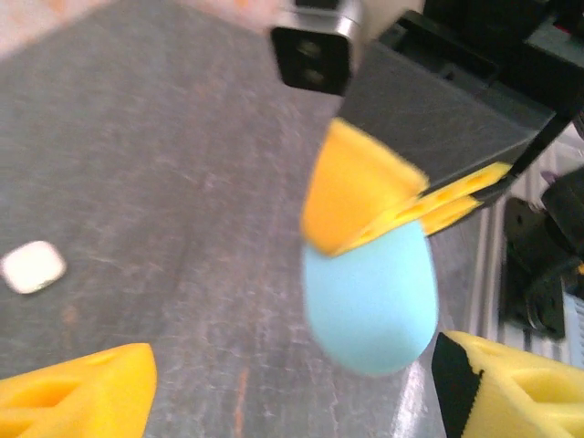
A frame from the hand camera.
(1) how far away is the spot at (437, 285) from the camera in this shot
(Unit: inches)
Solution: Approx. 16.1 in.
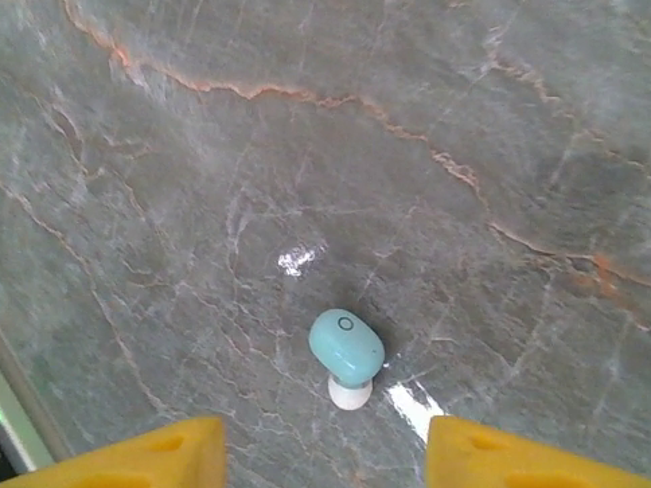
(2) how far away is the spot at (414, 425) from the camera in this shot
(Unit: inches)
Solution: Approx. 5.7 in.
